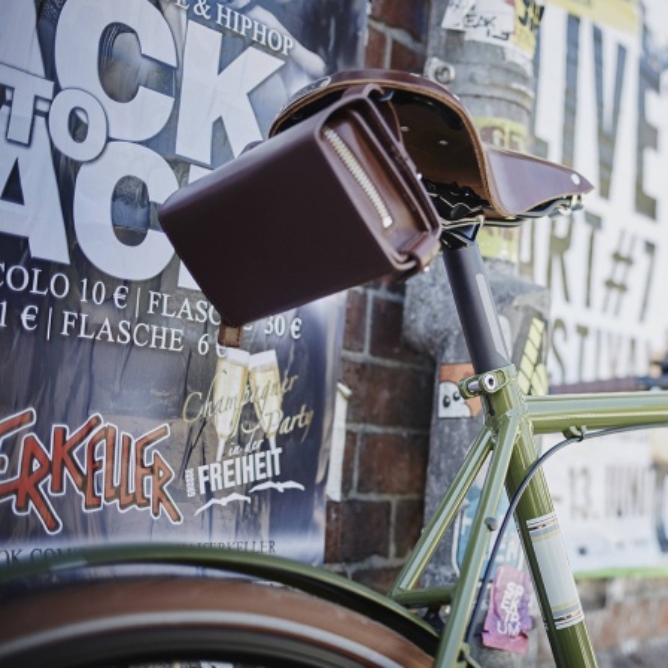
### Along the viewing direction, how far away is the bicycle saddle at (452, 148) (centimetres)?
108.6 centimetres

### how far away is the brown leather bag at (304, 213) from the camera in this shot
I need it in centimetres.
95.8 centimetres

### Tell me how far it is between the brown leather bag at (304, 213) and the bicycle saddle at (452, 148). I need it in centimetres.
18.4 centimetres

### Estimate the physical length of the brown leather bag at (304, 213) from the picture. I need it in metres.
0.176 metres

